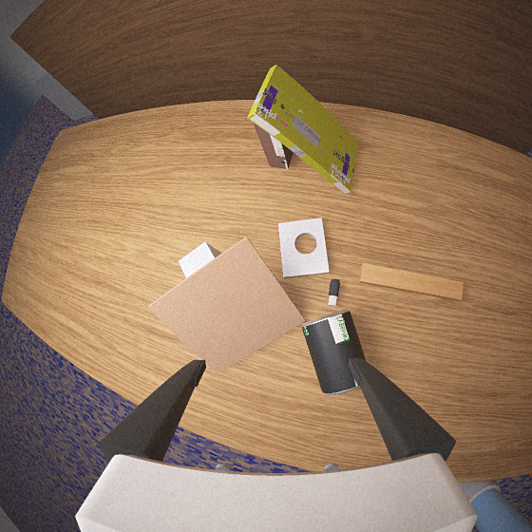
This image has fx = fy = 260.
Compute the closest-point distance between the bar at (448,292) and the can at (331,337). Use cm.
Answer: 5.1
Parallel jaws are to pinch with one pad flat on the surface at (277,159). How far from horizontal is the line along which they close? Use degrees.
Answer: 0
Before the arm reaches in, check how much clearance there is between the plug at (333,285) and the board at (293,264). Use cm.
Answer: 1.1
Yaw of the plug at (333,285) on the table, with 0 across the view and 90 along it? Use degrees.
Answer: 79
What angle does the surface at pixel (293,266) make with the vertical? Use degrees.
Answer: 90
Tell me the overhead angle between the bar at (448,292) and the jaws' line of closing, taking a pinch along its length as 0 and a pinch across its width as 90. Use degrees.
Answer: 13
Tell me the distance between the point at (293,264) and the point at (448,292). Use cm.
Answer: 26.4
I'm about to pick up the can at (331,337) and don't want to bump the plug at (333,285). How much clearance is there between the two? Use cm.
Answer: 1.0
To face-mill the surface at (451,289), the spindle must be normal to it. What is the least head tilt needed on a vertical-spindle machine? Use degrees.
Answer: 0
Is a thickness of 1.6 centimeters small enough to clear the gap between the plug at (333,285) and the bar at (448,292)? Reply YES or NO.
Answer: YES.
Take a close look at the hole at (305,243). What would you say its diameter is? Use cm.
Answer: 3.7
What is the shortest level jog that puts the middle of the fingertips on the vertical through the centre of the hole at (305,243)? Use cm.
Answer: 15.3
